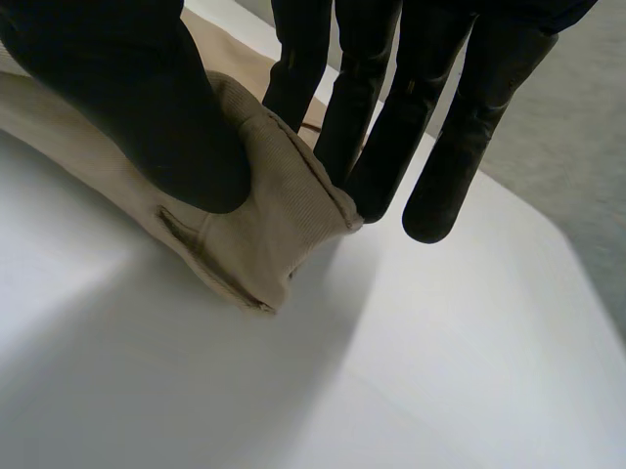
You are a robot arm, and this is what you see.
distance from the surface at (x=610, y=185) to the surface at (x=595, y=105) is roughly thirteen centimetres
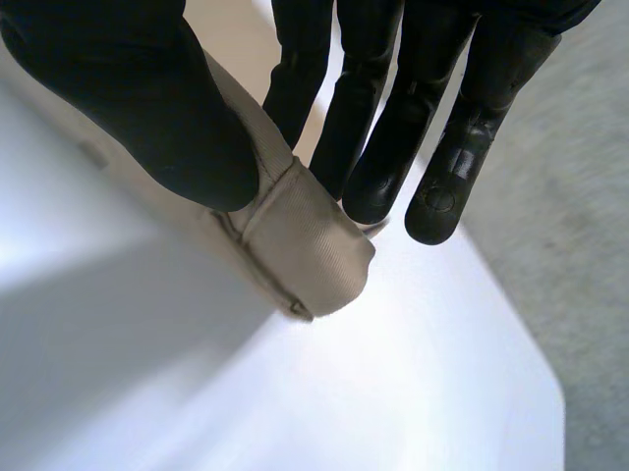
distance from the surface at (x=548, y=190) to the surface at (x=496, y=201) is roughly eight centimetres
